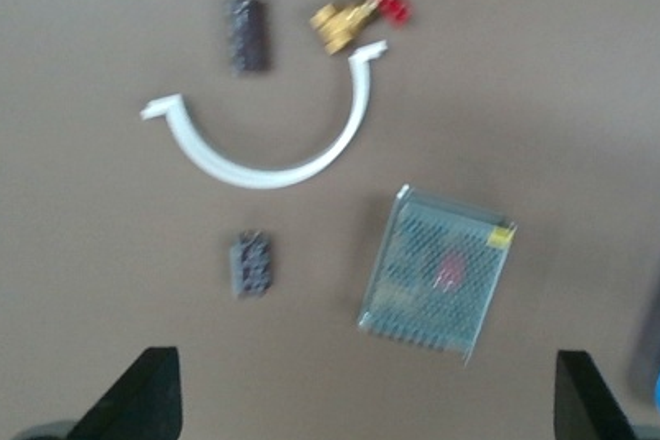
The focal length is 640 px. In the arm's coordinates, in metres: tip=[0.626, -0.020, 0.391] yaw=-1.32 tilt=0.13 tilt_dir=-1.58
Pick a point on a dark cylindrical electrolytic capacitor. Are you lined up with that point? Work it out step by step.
Dark cylindrical electrolytic capacitor: at (248, 32)
Spot straight below the gripper: (338, 160)
Gap right in the image ~ -0.069 m
Gap up in the image ~ 0.112 m
Image right, in the arm's axes = (cos(yaw), sin(yaw)) = (cos(-1.32), sin(-1.32)) = (0.248, -0.969)
Image up, in the arm's axes = (-sin(yaw), cos(yaw)) = (0.969, 0.248)
Move = gap right * image right + gap up * image up = -0.069 * (0.248, -0.969) + 0.112 * (0.969, 0.248) = (0.091, 0.095) m
New position = tip + move = (0.626, -0.020) + (0.091, 0.095) = (0.717, 0.075) m
Length of the move = sqrt(0.091**2 + 0.095**2) = 0.132 m
Lined up (within 0.02 m)? 0.132 >= 0.02, so no
